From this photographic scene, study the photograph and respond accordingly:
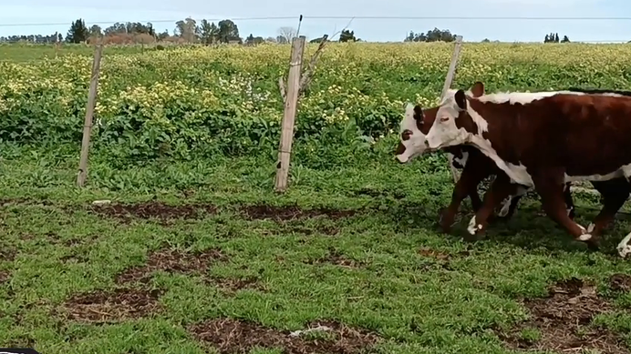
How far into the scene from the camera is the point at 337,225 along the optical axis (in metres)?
7.47

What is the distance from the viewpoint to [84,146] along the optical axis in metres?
9.09

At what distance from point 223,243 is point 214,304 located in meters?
1.59

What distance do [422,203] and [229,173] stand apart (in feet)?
8.65

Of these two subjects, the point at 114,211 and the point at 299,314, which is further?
the point at 114,211

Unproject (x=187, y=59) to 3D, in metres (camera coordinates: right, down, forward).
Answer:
(-3.65, -3.35, 22.08)

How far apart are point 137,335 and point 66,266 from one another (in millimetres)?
1679

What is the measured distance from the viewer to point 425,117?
7.47 metres

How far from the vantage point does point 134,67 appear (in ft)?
66.2

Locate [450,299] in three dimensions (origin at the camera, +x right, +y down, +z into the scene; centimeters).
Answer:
(91, 83, 527)

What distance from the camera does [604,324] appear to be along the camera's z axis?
4902mm

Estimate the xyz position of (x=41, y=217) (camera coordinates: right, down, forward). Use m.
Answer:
(-2.67, 0.39, 7.60)

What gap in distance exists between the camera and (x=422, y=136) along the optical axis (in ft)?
24.5

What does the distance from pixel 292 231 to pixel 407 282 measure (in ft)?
6.02

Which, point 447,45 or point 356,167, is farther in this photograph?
point 447,45

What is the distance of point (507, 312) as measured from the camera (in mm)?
5049

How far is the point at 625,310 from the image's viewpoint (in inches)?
202

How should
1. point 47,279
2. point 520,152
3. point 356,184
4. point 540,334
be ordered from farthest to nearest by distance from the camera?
1. point 356,184
2. point 520,152
3. point 47,279
4. point 540,334

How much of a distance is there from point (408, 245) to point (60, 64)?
14.2m

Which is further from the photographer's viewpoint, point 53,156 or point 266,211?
point 53,156

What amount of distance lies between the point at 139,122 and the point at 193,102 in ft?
2.93

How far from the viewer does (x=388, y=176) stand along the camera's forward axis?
9.74 metres

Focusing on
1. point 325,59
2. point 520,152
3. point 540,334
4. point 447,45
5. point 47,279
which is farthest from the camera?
point 447,45
